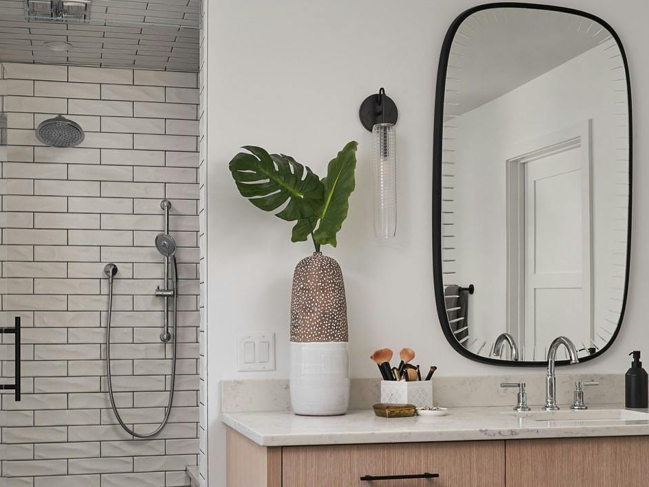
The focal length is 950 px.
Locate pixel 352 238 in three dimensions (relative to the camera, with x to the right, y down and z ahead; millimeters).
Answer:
(86, -15, 3053)

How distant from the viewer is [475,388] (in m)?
3.09

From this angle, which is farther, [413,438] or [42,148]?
[42,148]

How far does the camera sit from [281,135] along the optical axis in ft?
9.91

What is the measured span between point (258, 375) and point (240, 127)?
773mm

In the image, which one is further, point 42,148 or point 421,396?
point 42,148

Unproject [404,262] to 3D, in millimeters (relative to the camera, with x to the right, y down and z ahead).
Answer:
(256, 65, 3096)

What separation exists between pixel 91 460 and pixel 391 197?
2.02 meters

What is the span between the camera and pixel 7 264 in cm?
416

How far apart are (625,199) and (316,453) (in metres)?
1.58

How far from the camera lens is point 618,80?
336 cm

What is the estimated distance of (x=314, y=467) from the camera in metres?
2.33

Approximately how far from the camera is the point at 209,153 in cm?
296

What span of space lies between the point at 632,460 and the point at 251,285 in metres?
1.22

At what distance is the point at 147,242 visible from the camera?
427 centimetres

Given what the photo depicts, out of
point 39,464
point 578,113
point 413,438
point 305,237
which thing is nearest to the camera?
point 413,438

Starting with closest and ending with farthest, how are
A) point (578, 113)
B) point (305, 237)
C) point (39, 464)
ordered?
1. point (305, 237)
2. point (578, 113)
3. point (39, 464)

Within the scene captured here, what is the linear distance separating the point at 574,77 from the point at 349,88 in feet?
2.62

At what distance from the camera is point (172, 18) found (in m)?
3.64

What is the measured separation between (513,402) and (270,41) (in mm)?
1404

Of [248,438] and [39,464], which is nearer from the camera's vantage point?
[248,438]

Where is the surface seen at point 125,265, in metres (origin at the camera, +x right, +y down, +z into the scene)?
(-0.90, 0.10, 4.25)

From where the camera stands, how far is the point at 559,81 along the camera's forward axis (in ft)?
10.8
